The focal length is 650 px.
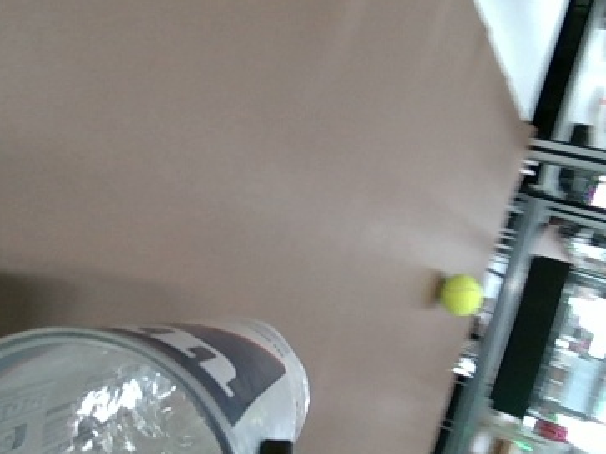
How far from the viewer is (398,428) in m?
1.07

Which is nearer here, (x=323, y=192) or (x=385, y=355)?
(x=323, y=192)

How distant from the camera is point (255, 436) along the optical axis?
0.485 feet

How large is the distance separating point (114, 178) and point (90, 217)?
0.97 inches

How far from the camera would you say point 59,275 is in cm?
33.0

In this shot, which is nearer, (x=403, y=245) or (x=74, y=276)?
(x=74, y=276)

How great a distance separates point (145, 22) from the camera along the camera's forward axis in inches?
13.46

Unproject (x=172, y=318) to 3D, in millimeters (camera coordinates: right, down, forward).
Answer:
(-87, 61, 426)

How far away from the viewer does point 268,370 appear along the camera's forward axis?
0.20m

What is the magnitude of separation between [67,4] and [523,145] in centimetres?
124.4

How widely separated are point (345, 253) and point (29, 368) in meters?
0.49

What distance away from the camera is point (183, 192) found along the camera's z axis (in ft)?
1.33

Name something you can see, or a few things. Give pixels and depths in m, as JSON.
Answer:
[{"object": "can", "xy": [87, 434], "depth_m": 0.211}]

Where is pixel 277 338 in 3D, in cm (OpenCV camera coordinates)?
(-1.0, 4.3, 24.8)

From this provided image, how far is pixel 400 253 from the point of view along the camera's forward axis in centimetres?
83.4

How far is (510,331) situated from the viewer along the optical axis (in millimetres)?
1969

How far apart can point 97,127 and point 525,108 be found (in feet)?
3.79

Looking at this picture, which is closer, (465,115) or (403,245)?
(403,245)
